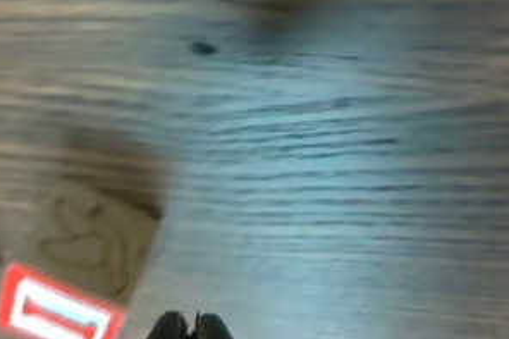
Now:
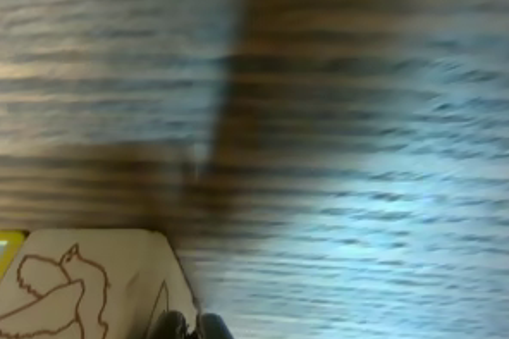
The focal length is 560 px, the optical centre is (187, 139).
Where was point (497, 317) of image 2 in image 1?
[232, 265]
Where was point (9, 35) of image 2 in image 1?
out of view
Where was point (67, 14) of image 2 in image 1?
out of view
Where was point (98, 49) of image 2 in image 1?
out of view
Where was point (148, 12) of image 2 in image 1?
[4, 67]
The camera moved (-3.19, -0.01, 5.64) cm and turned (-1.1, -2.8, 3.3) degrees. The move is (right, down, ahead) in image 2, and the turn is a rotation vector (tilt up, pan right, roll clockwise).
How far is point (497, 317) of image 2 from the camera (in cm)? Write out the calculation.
Match in image 1: (232, 265)
Lens distortion: small
Without the rotation = (232, 265) rotated by (1.1, 2.8, -3.3) degrees = (266, 251)
Disparity in x = 266 - 497 = -231 px
Pixels from centre = 266 - 187 = 79 px
Depth = (focal length * move right - pixels from centre * move ahead) / disparity = (560 * (-3.19) - 79 * 5.64) / (-231) = (-1786.4 - 445.56) / (-231) = -2231.96 / (-231) = 9.7 cm
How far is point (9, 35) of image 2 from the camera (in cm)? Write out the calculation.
Match in image 1: out of view, so can't triangulate
Depth ≈ 8.2 cm
